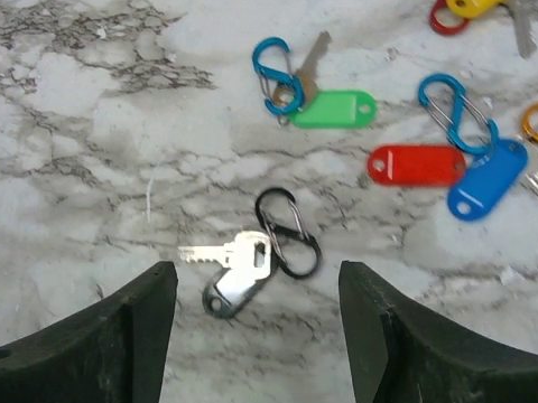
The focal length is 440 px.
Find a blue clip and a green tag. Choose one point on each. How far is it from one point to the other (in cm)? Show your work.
Blue clip: pixel (289, 80), depth ≈ 24.4 cm
Green tag: pixel (334, 108), depth ≈ 24.2 cm
Offset in the image plane ≈ 2.9 cm
Depth offset = 24.4 − 24.2 = 0.2 cm
Total distance = √(offset in the image plane² + depth offset²) = √(2.9² + 0.2²) = 2.9 cm
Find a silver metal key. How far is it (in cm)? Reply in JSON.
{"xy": [536, 180], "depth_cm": 21.7}
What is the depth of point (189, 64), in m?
0.267
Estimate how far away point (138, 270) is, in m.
0.244
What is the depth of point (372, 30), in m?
0.251
